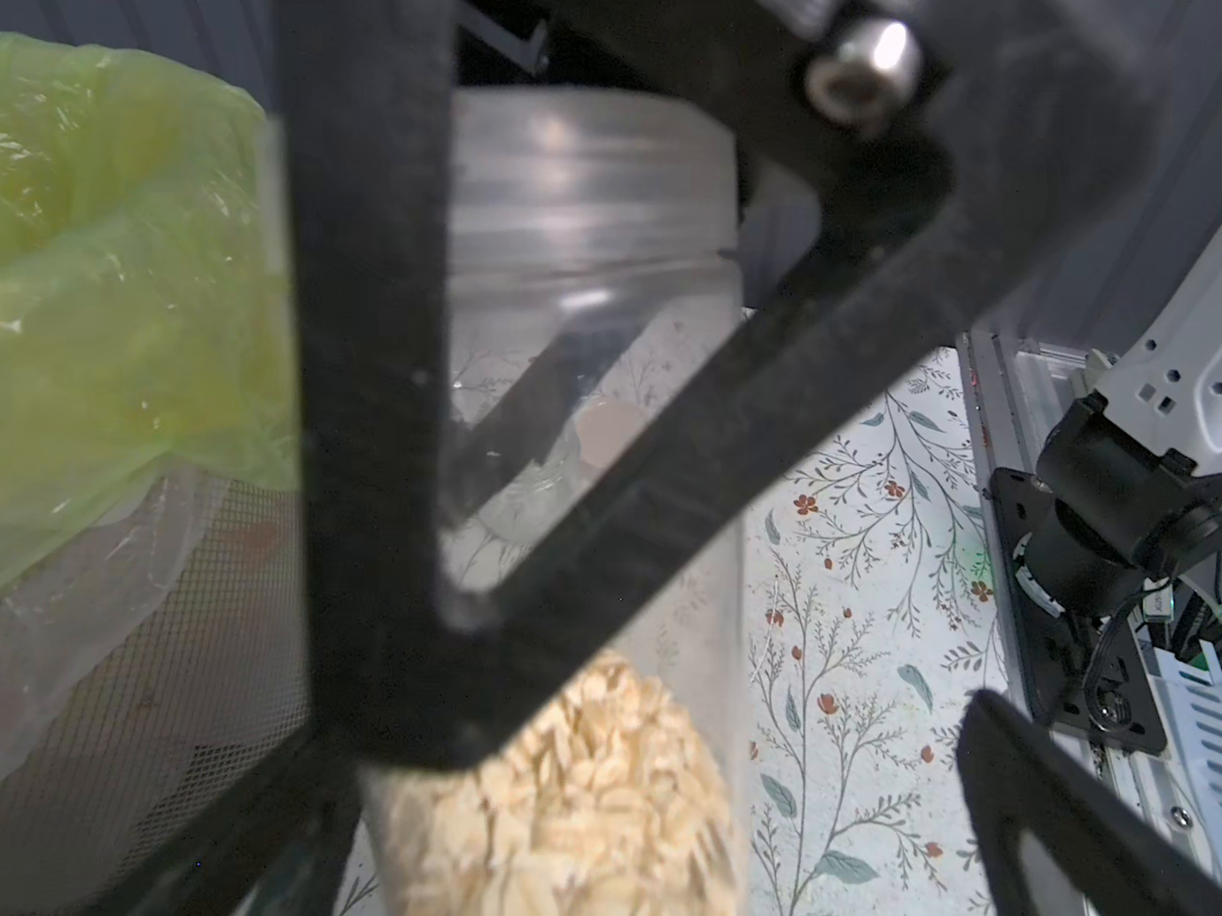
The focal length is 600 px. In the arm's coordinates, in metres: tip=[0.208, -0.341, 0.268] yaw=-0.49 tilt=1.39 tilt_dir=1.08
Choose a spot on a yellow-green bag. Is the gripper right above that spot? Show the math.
Yellow-green bag: pixel (51, 312)
Spot straight below the gripper: below the image
Gap right in the image ≈ -0.138 m
Gap up in the image ≈ 0.069 m
Image right, in the arm's axes = (cos(yaw), sin(yaw)) = (cos(-0.49), sin(-0.49)) = (0.882, -0.471)
Image up, in the arm's axes = (-sin(yaw), cos(yaw)) = (0.471, 0.882)
Move = gap right × image right + gap up × image up = -0.138 × (0.882, -0.471) + 0.069 × (0.471, 0.882) = (-0.089, 0.126) m
Target = tip + move = (0.208, -0.341) + (-0.089, 0.126) = (0.119, -0.215) m
Length of the move = √((-0.089)² + 0.126²) = 0.154 m
Lined up (within 0.02 m)? 0.154 ≥ 0.02, so no
